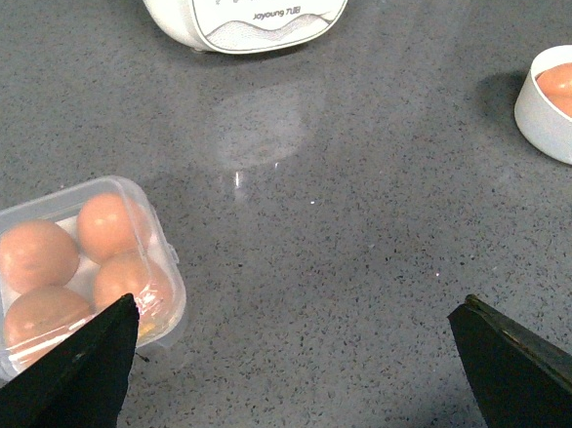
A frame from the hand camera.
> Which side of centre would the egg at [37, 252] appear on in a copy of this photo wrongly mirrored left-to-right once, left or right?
right
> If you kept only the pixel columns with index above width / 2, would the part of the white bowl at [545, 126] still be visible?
yes
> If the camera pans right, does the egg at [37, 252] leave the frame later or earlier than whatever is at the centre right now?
earlier
